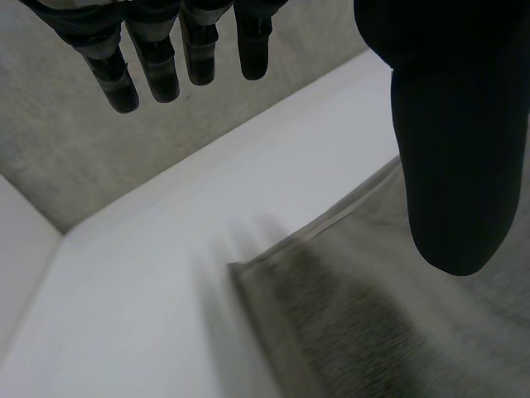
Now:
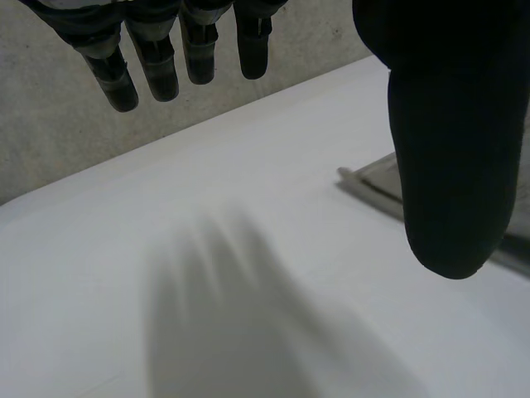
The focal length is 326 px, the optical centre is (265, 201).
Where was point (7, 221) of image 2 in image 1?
[78, 245]
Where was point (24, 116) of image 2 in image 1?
[78, 145]
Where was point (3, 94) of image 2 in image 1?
[59, 128]
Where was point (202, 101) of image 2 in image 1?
[238, 104]
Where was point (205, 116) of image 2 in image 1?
[243, 119]
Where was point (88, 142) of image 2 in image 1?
[137, 160]
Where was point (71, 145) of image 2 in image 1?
[122, 166]
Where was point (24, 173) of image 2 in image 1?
[85, 198]
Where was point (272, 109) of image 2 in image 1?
[311, 102]
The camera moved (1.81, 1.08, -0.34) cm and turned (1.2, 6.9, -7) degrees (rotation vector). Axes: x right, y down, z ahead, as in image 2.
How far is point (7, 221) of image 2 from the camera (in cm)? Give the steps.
Match in image 1: (78, 245)
Lens distortion: small
Corrected for the turn = (78, 245) rotated by (-1.2, -6.9, 7) degrees = (16, 228)
Disparity in x = 16 - 7 = 9 px, too small to triangulate
Depth ≈ 49.2 cm
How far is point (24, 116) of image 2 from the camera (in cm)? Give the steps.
Match in image 1: (78, 145)
Lens distortion: small
Corrected for the turn = (78, 145) rotated by (-1.2, -6.9, 7) degrees = (32, 121)
Disparity in x = 32 - 24 = 8 px, too small to triangulate
Depth ≈ 56.4 cm
